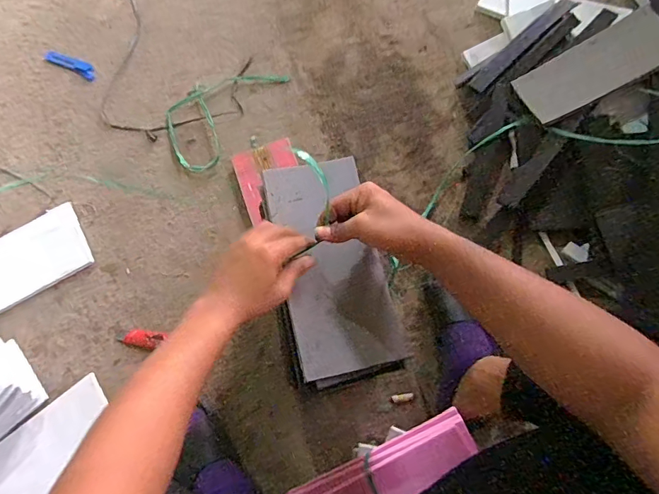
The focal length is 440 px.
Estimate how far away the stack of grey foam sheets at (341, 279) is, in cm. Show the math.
Edges: (303, 165), (348, 381)
True size across the view ≈ 29.1 cm
Size in pixels = √((348 - 303)² + (381 - 165)²) = 221 px
Depth = focal length × true size / size in pixels = 440 × 29.1 / 221 = 57.9 cm
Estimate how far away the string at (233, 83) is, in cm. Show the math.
Edges: (275, 74), (189, 173)
True size across the view ≈ 27.9 cm
Size in pixels = √((275 - 189)² + (173 - 74)²) = 131 px
Depth = focal length × true size / size in pixels = 440 × 27.9 / 131 = 93.7 cm
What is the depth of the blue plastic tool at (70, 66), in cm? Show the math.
Edges: (45, 53), (96, 76)
True size across the view ≈ 12.7 cm
Size in pixels = √((96 - 45)² + (76 - 53)²) = 56 px
Depth = focal length × true size / size in pixels = 440 × 12.7 / 56 = 99.8 cm
